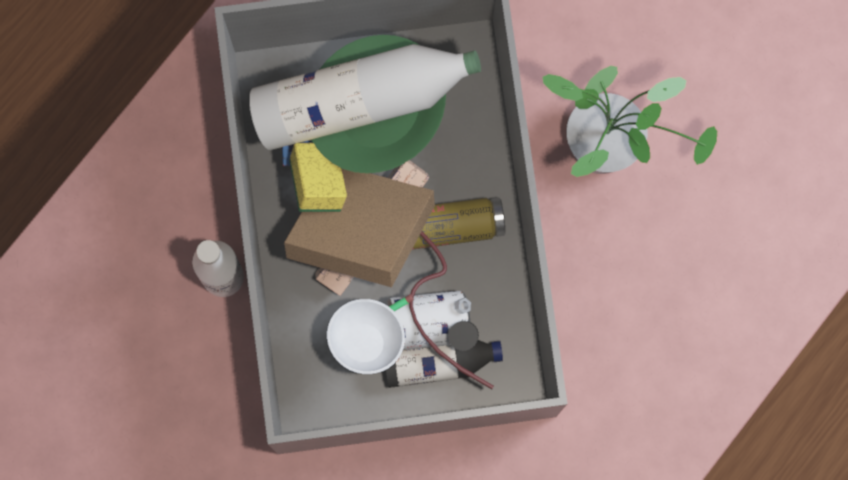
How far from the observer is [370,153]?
2.95 m

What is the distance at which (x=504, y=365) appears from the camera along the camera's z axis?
3.08m

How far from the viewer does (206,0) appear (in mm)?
3949

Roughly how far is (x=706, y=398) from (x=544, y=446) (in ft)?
0.79

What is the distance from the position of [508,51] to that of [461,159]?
0.24m

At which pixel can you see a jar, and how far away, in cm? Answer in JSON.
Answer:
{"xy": [464, 222], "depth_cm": 305.4}

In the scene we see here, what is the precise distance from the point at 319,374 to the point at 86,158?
1.523 ft

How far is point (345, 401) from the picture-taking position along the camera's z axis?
307.2 centimetres

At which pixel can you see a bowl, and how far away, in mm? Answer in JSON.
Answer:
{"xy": [366, 336], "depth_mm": 2961}

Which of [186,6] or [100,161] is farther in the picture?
[186,6]

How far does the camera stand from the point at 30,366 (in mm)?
3080

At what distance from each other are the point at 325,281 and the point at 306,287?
0.06 m

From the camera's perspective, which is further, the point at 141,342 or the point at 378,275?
the point at 141,342

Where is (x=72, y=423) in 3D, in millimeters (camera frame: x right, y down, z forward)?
(-501, 261, 3067)

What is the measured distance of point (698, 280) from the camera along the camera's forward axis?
310.6 centimetres

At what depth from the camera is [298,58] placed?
3.15m

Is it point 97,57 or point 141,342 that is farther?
point 97,57

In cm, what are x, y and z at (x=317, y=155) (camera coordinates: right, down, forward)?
(-14.6, -11.6, 295.6)

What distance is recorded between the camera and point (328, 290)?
309.7 cm
